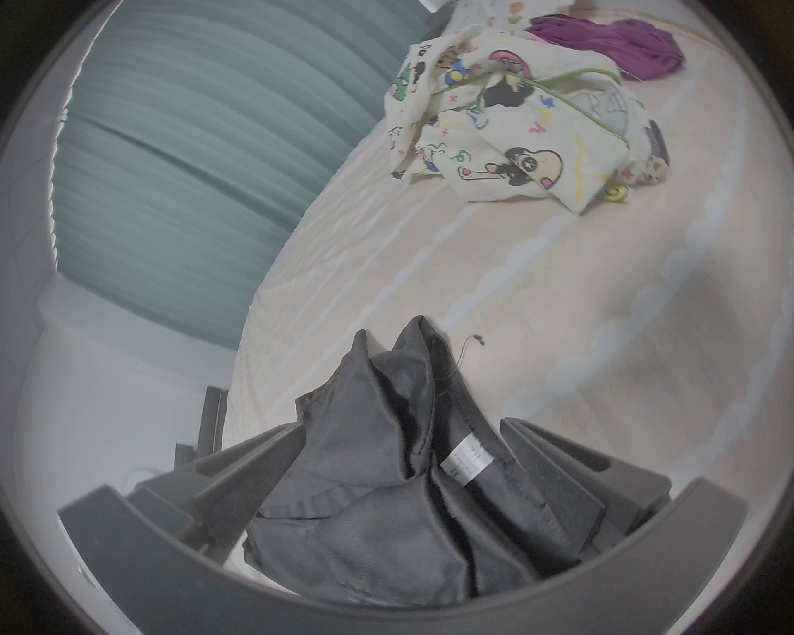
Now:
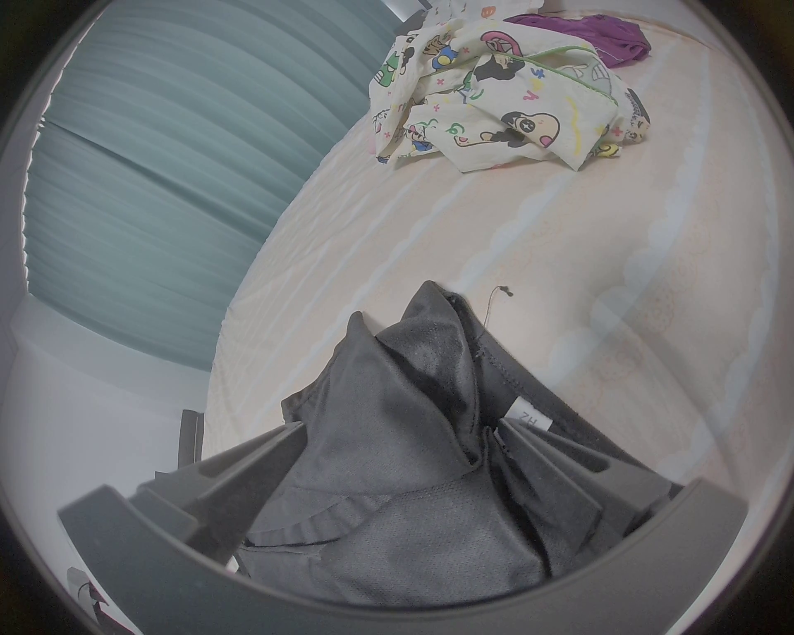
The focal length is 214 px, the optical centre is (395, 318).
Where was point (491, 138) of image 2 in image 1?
[496, 170]
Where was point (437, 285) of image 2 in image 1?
[426, 320]
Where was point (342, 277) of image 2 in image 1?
[354, 292]
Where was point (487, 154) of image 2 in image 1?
[489, 189]
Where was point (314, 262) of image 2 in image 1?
[333, 269]
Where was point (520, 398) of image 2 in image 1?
[472, 435]
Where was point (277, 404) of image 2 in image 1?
[292, 399]
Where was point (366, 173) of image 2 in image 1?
[384, 182]
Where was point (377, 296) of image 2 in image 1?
[380, 318]
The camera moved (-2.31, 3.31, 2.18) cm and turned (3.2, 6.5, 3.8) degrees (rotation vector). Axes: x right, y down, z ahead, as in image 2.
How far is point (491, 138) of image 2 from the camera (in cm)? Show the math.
Match in image 1: (496, 170)
Lens distortion: too large to triangulate
Depth: about 13.6 cm
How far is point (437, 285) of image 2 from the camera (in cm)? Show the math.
Match in image 1: (426, 320)
Lens distortion: small
Without the rotation = (426, 320) rotated by (-3.2, -6.5, -3.8) degrees = (402, 331)
Disparity in y = 331 - 285 = 46 px
Pixels from centre = 331 - 318 = 13 px
Depth = (focal length * move down - pixels from centre * move ahead) / disparity = (214 * 3.31 - 13 * 2.18) / 46 = (708.34 - 28.34) / 46 = 680 / 46 = 14.8 cm
